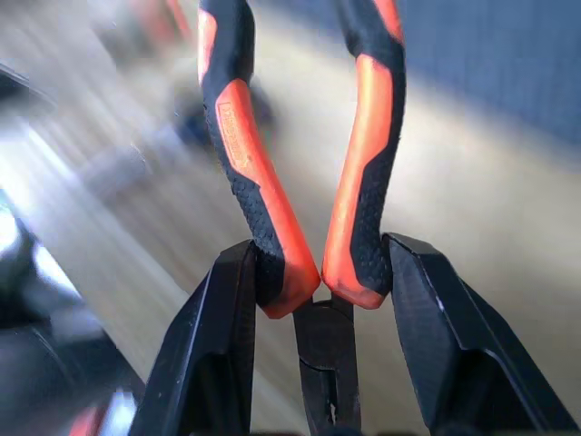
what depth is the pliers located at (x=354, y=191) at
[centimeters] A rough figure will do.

9cm

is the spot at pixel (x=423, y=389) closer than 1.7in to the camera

No

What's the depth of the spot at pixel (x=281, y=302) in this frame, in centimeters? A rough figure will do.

9cm

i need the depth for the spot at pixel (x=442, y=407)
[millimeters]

69mm

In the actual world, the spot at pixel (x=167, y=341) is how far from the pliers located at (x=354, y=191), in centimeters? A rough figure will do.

5cm

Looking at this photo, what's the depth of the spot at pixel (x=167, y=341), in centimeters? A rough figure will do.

7cm

